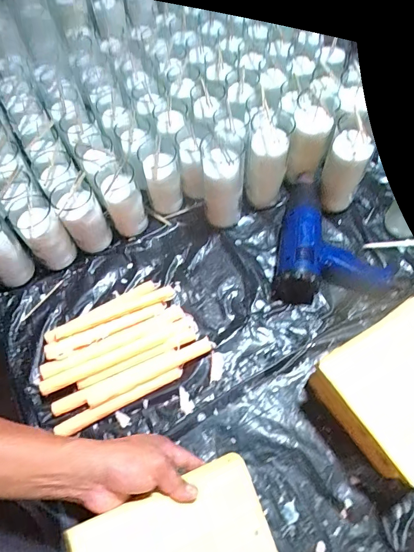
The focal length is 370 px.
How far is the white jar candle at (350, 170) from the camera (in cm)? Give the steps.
Edge pixels: (359, 131), (326, 211)
Physical size ~ 15.7 cm
Size in pixels = sqrt((359 - 326)**2 + (211 - 131)**2) = 87 px
Depth = focal length * physical size / size in pixels = 370 * 15.7 / 87 = 66.8 cm
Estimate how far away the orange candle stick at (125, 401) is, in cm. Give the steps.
Edge pixels: (56, 434), (181, 367)
Physical size ~ 21.0 cm
Size in pixels = sqrt((181 - 56)**2 + (434 - 367)**2) = 142 px
Depth = focal length * physical size / size in pixels = 370 * 21.0 / 142 = 54.7 cm
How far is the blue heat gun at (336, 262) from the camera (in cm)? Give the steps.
Edge pixels: (309, 181), (309, 304)
Physical size ~ 21.2 cm
Size in pixels = 304 - 181 = 123 px
Depth = focal length * physical size / size in pixels = 370 * 21.2 / 123 = 63.8 cm
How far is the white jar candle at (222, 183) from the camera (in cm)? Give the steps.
Edge pixels: (221, 148), (225, 228)
Physical size ~ 14.4 cm
Size in pixels = sqrt((225 - 221)**2 + (228 - 148)**2) = 80 px
Depth = focal length * physical size / size in pixels = 370 * 14.4 / 80 = 66.6 cm
